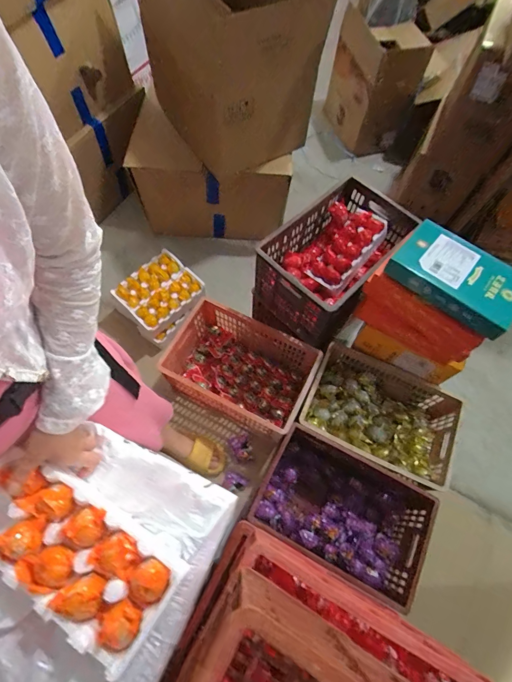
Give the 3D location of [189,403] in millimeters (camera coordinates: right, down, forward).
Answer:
(-255, 238, 1344)

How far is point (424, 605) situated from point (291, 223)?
1306mm

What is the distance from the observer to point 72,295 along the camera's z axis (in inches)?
15.80

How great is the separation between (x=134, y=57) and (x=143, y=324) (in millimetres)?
1397

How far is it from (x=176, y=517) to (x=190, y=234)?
1.414m

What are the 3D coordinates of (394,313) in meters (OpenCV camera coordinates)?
(0.392, -0.078, 0.994)

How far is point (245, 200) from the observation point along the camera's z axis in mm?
1492

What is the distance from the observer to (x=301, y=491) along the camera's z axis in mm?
1174

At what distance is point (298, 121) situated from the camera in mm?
1180

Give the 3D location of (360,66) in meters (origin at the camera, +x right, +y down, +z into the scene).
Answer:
(0.510, -1.340, 1.712)

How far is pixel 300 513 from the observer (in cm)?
115.8

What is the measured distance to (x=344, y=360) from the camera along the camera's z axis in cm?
124.0

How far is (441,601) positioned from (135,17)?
2.635m

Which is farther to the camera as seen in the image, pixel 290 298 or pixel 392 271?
pixel 290 298

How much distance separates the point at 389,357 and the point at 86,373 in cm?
93.4

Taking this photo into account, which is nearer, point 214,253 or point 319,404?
point 319,404

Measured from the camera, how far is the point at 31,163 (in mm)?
265

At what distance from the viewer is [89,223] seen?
372 millimetres

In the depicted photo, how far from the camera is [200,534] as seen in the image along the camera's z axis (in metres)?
0.506

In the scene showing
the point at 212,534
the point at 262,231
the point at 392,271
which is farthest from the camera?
the point at 262,231

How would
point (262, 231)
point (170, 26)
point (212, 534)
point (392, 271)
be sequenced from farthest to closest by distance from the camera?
point (262, 231)
point (170, 26)
point (392, 271)
point (212, 534)

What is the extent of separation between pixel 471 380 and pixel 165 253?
1412 millimetres
